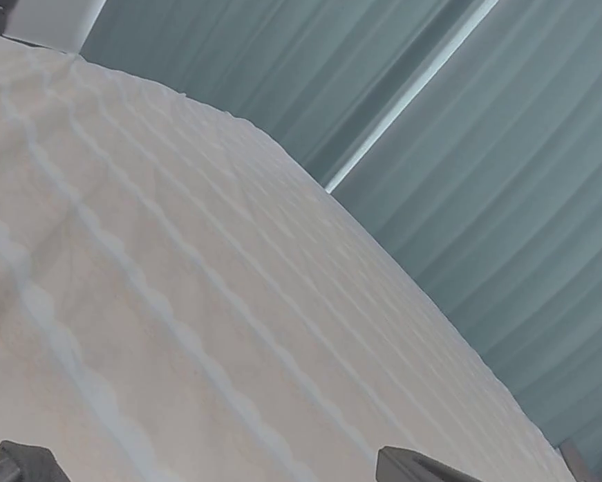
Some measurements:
Query: Looking at this photo, is the spot at <77, 28> or the spot at <141, 299> farther from where the picture was taken? Answer in a sentence.
Result: As for the spot at <77, 28> and the spot at <141, 299>, the farther away is the spot at <77, 28>.
Query: Tell me the distance between the spot at <421, 328> and the spot at <38, 385>. Answer in a sentence.
Result: distance from the spot at <421, 328> to the spot at <38, 385> is roughly 26.4 in
Query: Find the depth of the spot at <441, 386>. Answer in a sentence.
Result: The depth of the spot at <441, 386> is 20.4 in.
Query: How far is the spot at <141, 299> to the spot at <441, 386>? Answer in a sentence.
Result: The actual distance between the spot at <141, 299> and the spot at <441, 386> is close to 18.9 in.
Query: How far away does the spot at <459, 182> sit from the point where this was shot? Answer in a sentence.
Result: The spot at <459, 182> appears at a camera distance of 49.7 in.
Query: Which is closer to where the photo was taken from, the spot at <421, 328> or the spot at <476, 57>? Answer in a sentence.
Result: Between the spot at <421, 328> and the spot at <476, 57>, the one closer to the camera is the spot at <421, 328>.
